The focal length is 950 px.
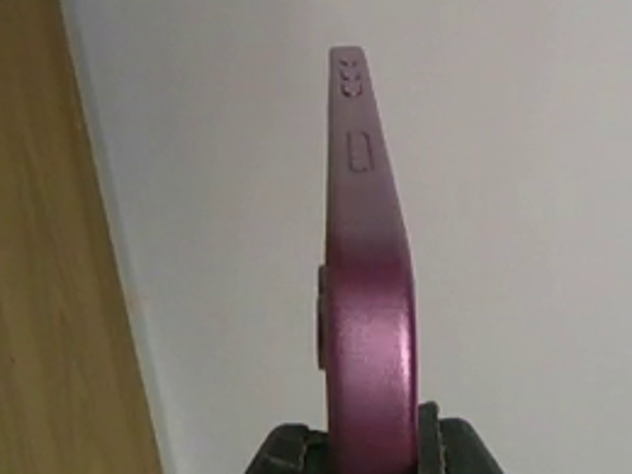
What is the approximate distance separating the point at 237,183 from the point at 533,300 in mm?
193

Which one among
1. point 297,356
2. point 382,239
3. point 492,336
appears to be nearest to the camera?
point 382,239

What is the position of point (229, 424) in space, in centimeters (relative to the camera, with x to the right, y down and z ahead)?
(-5.3, 11.6, 61.5)

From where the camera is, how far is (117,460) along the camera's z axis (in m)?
0.559

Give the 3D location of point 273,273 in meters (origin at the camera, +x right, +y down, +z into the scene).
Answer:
(-0.025, 0.021, 0.589)

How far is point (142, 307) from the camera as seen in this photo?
629 mm

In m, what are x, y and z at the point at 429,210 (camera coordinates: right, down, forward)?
(0.065, -0.016, 0.544)

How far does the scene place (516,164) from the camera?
519 mm

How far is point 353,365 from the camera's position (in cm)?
8.1

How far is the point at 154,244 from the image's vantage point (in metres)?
0.621

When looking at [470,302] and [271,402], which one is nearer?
[470,302]

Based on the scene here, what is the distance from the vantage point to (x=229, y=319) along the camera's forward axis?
23.85 inches

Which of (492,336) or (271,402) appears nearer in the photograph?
(492,336)

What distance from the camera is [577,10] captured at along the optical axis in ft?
1.622

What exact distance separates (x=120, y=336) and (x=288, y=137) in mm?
155

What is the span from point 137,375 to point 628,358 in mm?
286

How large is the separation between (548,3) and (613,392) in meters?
0.213

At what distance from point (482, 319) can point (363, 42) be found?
6.80 inches

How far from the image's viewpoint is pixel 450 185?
537 mm

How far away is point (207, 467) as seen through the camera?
62.4cm

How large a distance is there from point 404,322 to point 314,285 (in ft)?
1.633

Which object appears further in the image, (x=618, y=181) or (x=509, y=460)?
(x=509, y=460)

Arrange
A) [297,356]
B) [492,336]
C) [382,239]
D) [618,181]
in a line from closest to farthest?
[382,239] < [618,181] < [492,336] < [297,356]
